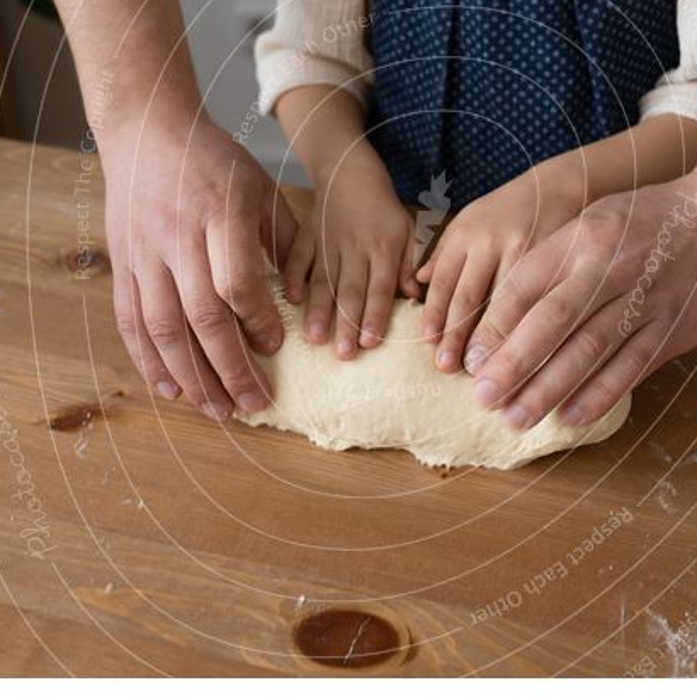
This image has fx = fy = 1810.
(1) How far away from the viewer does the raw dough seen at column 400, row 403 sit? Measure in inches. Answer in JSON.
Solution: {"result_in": 39.5}
